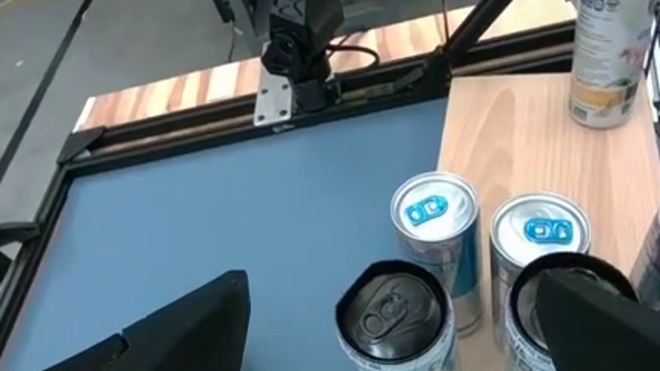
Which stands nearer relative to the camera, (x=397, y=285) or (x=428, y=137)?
(x=397, y=285)

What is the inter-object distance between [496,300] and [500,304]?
0.011 meters

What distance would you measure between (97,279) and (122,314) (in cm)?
6.9

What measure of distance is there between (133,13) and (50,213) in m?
2.796

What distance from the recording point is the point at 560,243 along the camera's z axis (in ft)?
0.858

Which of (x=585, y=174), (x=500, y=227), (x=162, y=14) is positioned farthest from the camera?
(x=162, y=14)

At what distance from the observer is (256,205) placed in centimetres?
60.0

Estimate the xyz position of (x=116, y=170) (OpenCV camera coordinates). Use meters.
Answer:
(-0.302, -0.021, 0.716)

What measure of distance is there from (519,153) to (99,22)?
3.260m

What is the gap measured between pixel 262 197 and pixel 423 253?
342 millimetres

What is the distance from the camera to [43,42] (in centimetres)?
316.4

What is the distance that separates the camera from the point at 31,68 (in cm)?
295.5

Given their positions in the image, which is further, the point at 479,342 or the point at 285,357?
the point at 285,357

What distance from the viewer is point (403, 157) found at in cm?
58.8

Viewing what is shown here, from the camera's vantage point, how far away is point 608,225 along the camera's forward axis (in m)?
0.408

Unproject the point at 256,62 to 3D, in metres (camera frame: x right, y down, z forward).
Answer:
(-0.118, -0.198, 0.818)

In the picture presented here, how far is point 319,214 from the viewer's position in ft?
1.850

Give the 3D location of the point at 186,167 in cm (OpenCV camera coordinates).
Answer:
(-19.2, -2.4, 68.1)

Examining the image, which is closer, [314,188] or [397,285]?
[397,285]

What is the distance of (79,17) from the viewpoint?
10.830ft

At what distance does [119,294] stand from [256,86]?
0.359m

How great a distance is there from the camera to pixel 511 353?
0.233 metres

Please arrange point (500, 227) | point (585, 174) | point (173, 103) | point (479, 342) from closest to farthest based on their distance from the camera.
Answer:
point (500, 227) < point (479, 342) < point (585, 174) < point (173, 103)
